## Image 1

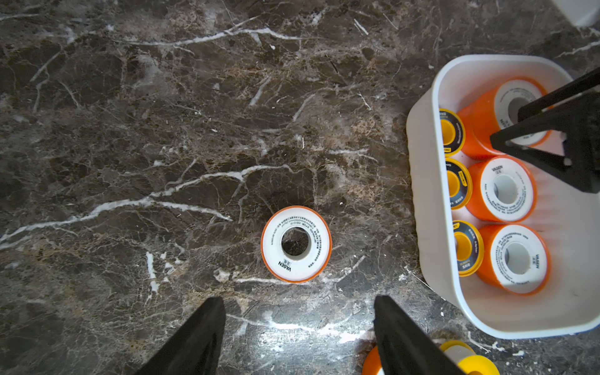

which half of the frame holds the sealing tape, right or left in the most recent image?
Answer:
right
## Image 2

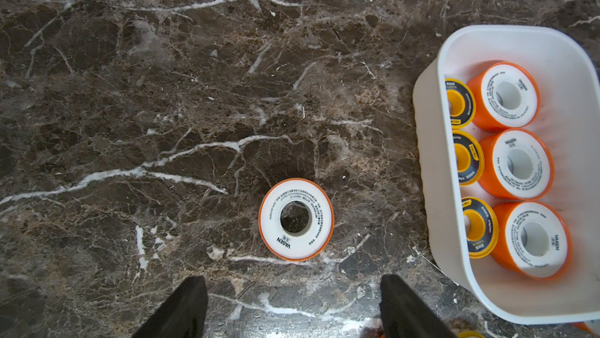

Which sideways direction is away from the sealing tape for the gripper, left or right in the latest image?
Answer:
left
